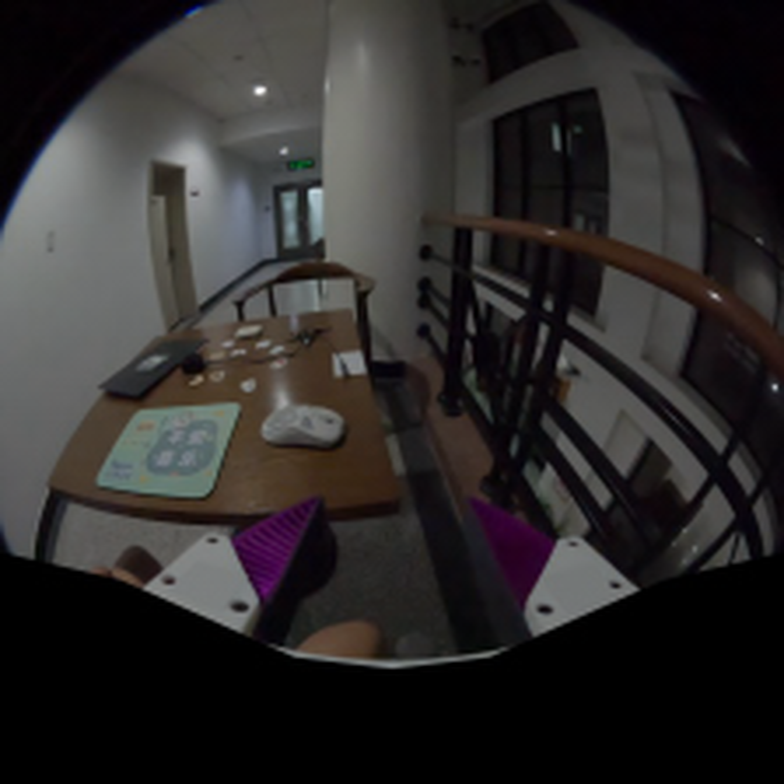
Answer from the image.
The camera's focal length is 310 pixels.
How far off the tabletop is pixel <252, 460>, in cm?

Its height is 0.0cm.

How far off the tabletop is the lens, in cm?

The camera is at 29.2cm.

